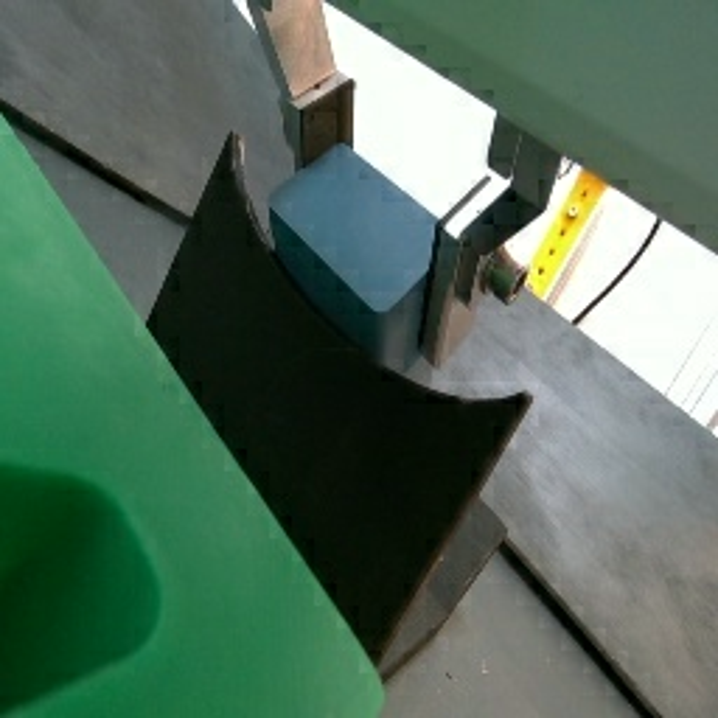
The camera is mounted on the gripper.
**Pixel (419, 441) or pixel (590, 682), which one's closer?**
pixel (419, 441)

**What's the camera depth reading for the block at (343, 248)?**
about 11.8 centimetres

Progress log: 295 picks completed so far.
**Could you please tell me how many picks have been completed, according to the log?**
295 picks

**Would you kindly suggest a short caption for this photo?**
Robot gripper holding a blue block

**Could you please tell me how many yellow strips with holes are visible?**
Just one

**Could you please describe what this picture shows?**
A gripper's jaws are on either side of a blue block, next to a dark piece with a curved edge, with large green parts in the foreground and a grey surface below.

